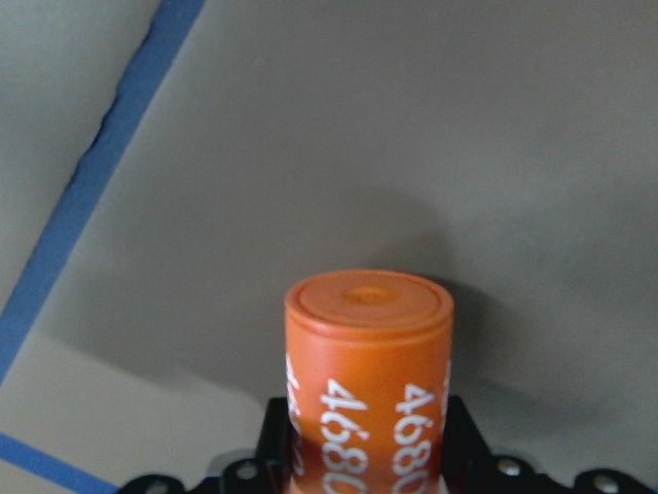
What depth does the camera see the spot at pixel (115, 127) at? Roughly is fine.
14 centimeters.
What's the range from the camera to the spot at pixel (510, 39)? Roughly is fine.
14 centimeters.
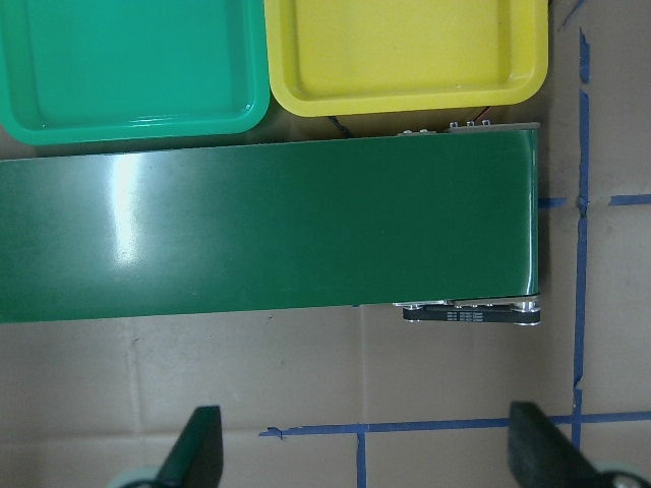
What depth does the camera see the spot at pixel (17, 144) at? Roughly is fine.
48 centimeters.
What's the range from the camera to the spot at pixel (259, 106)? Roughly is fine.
45 centimeters.
